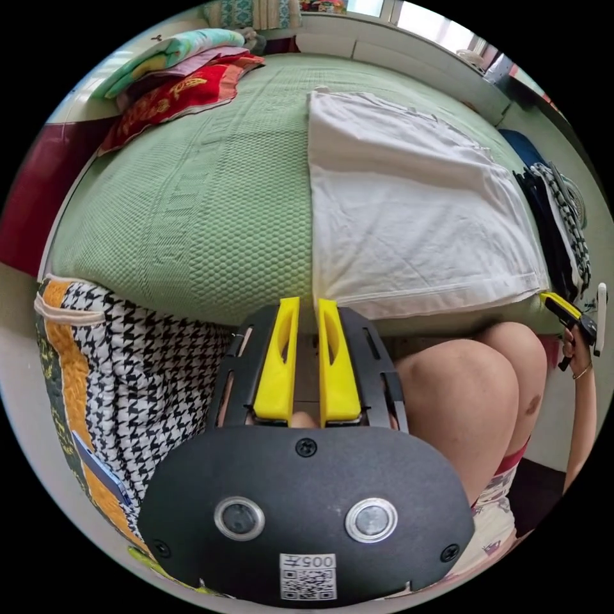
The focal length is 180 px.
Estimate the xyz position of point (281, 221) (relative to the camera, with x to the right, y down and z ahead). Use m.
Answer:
(-0.032, -0.103, 0.189)

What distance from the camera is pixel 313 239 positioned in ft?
0.618

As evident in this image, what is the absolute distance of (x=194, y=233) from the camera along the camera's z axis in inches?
6.97

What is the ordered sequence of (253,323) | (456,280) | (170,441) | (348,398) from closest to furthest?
(348,398)
(253,323)
(456,280)
(170,441)

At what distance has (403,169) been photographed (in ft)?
0.652

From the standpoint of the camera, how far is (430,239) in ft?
0.654

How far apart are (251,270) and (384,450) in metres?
0.191

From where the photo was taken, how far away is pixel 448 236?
0.201 m

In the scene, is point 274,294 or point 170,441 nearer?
point 274,294

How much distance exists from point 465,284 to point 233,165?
14.62 inches

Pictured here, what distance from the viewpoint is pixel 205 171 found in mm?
188

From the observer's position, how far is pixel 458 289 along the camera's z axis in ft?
0.658

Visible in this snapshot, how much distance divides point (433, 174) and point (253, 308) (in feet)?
1.151

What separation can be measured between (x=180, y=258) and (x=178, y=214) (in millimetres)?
62

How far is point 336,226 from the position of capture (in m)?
0.191

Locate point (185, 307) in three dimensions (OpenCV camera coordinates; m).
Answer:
(-0.160, -0.006, 0.202)

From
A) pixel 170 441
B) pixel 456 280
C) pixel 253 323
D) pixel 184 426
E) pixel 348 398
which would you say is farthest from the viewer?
pixel 184 426

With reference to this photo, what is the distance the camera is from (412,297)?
20.1 cm

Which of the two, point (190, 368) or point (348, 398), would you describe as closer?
point (348, 398)

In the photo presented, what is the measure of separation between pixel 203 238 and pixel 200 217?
32 millimetres

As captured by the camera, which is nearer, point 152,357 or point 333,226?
point 333,226

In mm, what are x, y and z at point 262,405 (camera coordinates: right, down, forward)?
(-19, 37, 64)

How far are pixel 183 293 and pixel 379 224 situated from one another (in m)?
0.254
